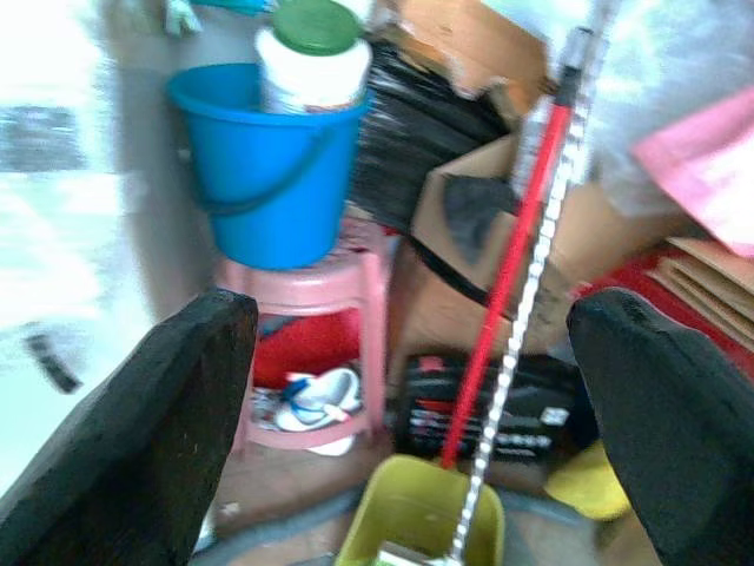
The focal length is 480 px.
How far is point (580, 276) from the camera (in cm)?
63.2
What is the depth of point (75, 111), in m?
0.362
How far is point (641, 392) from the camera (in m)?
0.076
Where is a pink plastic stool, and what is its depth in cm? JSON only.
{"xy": [313, 302], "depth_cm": 75.1}
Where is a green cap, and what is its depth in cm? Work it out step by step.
Location: (313, 48)
Opposite edges: (272, 28), (363, 28)
Span in pixels = 363 - 272 = 91 px
Real span ≈ 10.9 cm
Distance = focal length × real span / span in pixels = 480 × 10.9 / 91 = 57.5 cm
